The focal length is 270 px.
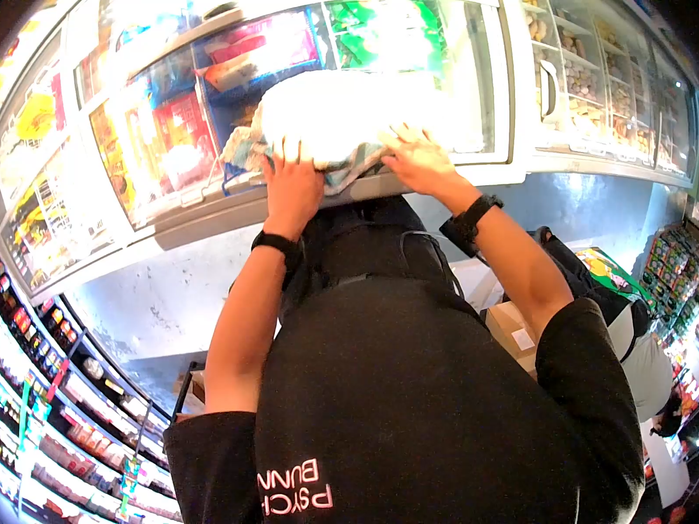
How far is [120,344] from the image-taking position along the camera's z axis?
68.55 inches

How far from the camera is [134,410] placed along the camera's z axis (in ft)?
6.097

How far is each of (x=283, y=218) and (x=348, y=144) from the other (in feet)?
0.554

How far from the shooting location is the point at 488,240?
0.307 metres

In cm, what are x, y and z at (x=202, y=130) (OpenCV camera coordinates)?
(-38.0, -35.4, 56.9)

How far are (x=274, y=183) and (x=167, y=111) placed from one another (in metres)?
0.473

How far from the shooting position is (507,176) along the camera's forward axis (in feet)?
1.556

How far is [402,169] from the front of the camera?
0.394 m

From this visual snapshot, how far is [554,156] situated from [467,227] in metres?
0.487

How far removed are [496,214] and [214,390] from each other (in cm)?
39.0

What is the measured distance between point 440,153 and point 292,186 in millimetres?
235

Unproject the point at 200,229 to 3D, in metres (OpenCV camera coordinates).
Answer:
(-0.311, -0.073, 0.500)

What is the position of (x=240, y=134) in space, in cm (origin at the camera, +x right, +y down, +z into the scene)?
(-17.9, -21.5, 38.6)

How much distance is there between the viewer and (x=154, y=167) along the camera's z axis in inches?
21.49

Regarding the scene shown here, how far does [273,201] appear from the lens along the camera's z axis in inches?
15.78

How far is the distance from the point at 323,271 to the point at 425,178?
0.202 m

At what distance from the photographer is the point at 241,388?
9.05 inches

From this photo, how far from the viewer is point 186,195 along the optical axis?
49.5 cm
